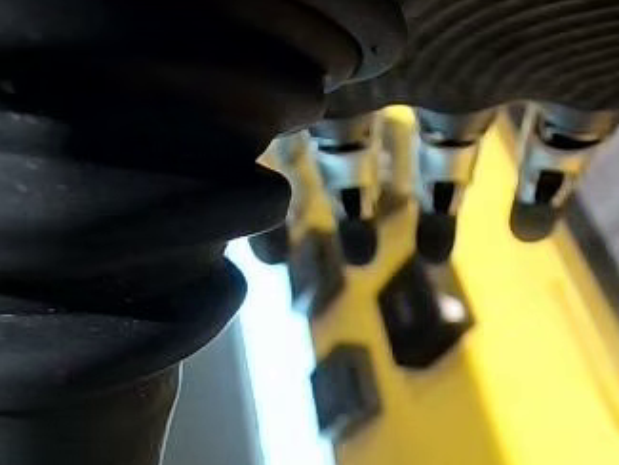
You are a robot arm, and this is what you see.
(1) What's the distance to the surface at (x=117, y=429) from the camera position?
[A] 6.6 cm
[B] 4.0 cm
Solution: A
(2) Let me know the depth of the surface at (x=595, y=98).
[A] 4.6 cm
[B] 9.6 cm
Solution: B
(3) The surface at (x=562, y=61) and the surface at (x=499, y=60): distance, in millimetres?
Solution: 10 mm.
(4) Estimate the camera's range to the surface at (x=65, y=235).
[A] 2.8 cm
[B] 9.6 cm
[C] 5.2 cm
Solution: C
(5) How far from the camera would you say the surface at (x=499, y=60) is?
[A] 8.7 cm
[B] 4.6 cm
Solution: A
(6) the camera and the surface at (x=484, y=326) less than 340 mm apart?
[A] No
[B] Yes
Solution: A
